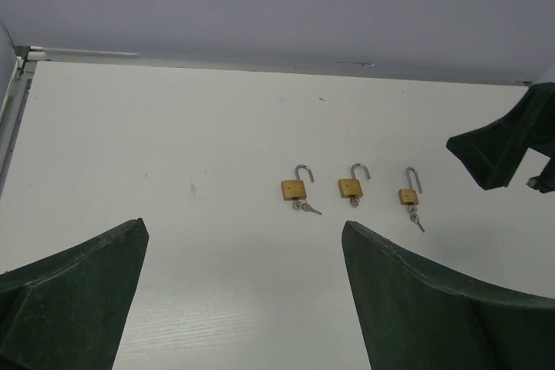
Would pushing the key at x=307, y=207 toward the gripper mean moving it rightward in the camera's view?
No

Sweeping left in the camera image, does the gripper travel away from or toward the key at x=307, y=207?
Away from

